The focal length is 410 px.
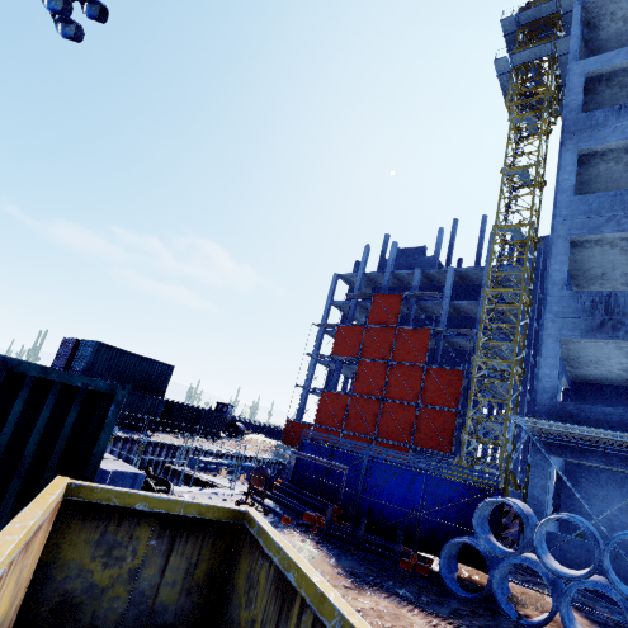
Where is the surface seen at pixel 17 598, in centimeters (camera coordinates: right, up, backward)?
(-219, -211, -309)

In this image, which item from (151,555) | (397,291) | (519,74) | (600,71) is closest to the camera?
(151,555)

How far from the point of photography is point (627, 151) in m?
15.8

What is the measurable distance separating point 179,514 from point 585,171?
20.6 metres

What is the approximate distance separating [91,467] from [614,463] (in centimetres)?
1354

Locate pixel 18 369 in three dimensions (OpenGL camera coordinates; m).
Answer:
(-3.02, -0.59, -4.36)

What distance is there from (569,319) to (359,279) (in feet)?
126

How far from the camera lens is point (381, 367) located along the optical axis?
140 ft

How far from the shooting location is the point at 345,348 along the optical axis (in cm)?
4650

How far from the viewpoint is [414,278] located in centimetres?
4689

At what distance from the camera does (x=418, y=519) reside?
11.0 meters

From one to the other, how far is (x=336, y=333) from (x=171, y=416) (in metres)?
21.5

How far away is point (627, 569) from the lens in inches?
408

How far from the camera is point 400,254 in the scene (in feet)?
196

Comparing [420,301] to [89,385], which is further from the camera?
[420,301]

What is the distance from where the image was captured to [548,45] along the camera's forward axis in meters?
30.7

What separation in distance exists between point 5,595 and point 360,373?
42.4 metres

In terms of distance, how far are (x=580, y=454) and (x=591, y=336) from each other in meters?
3.89

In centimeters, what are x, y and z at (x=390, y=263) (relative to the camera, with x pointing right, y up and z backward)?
(958, 616, -4986)

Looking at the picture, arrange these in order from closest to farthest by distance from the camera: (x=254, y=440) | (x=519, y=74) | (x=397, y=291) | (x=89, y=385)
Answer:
(x=89, y=385) → (x=519, y=74) → (x=254, y=440) → (x=397, y=291)

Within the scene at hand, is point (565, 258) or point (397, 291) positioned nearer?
point (565, 258)

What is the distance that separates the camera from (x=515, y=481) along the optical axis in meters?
24.3

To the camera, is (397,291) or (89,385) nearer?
(89,385)
